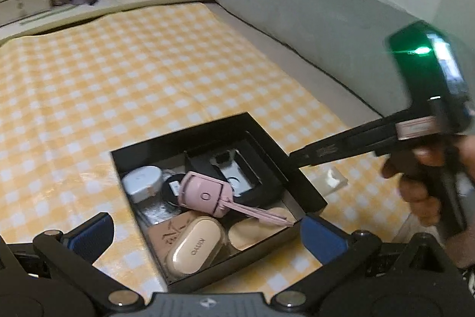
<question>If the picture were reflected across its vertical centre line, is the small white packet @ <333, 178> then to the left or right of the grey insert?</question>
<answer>left</answer>
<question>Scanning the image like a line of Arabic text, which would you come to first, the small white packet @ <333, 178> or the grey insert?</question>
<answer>the small white packet</answer>
